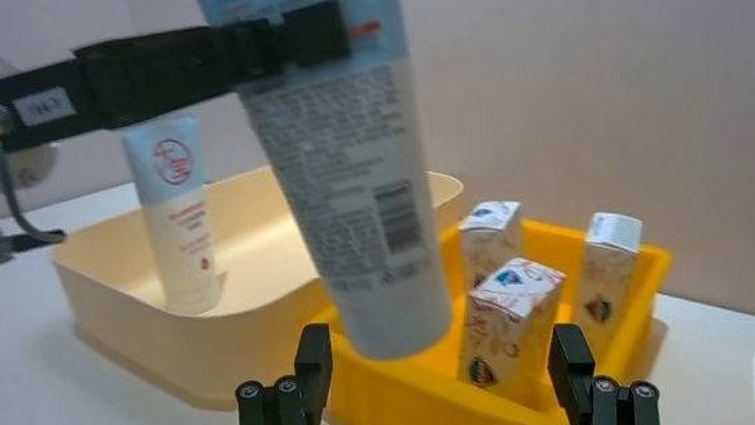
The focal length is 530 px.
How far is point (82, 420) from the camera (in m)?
0.361
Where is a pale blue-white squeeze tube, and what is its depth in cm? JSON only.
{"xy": [162, 147], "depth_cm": 43.2}
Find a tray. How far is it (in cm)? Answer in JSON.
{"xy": [405, 404], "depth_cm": 30.2}
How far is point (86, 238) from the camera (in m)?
0.476
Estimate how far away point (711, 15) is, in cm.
40.8
